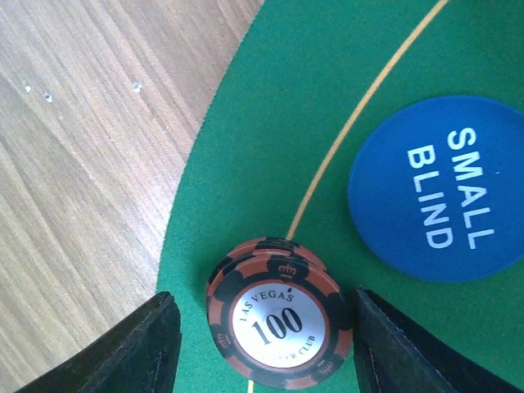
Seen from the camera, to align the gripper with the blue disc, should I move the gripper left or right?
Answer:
Right
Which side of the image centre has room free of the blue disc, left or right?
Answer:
Left
